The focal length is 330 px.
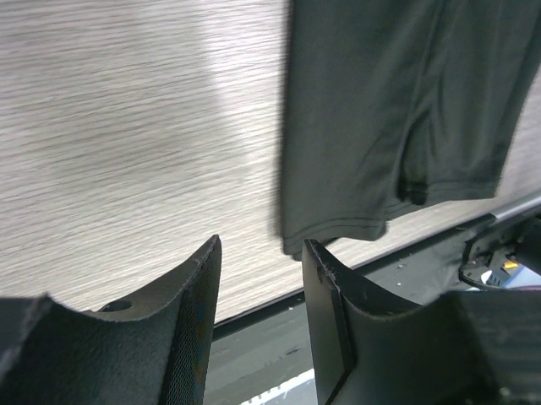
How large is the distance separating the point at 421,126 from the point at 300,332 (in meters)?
0.21

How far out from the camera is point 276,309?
0.28 metres

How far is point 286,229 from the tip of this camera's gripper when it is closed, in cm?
9.0

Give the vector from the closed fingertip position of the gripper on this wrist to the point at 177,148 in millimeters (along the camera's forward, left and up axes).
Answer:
(30, 48, 49)

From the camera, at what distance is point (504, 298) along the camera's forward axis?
0.04 meters

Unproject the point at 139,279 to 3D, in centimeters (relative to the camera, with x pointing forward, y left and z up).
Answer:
(21.1, 8.4, -4.8)

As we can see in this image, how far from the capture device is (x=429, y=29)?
0.21 metres

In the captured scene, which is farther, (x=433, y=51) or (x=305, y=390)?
(x=305, y=390)

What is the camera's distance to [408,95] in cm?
22.9

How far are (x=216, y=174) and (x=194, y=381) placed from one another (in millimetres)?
128

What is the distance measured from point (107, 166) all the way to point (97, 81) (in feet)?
0.14

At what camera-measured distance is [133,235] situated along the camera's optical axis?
19.4 cm

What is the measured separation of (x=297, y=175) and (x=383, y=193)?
3.37 inches

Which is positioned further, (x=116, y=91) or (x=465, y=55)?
(x=465, y=55)

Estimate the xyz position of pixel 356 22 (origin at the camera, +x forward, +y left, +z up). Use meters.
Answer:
(0.184, -0.048, 0.102)

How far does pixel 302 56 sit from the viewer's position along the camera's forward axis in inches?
7.20

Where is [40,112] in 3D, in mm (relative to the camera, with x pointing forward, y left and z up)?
(146, 102, 41)

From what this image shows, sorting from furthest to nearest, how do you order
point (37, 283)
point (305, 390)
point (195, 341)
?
1. point (305, 390)
2. point (37, 283)
3. point (195, 341)

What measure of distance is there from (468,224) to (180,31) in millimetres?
337

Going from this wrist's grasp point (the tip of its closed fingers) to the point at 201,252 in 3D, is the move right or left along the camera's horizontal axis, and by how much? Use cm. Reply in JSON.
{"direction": "left", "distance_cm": 2.3}

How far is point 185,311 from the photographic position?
0.08 metres

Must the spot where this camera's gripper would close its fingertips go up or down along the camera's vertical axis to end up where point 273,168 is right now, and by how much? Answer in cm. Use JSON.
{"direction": "up", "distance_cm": 4.1}

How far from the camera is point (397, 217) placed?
0.961 ft

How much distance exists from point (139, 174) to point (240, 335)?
16.8 centimetres

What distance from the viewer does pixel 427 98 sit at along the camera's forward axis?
237 mm

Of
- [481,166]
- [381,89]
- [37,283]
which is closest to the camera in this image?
[37,283]

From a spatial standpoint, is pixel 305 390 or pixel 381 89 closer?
pixel 381 89
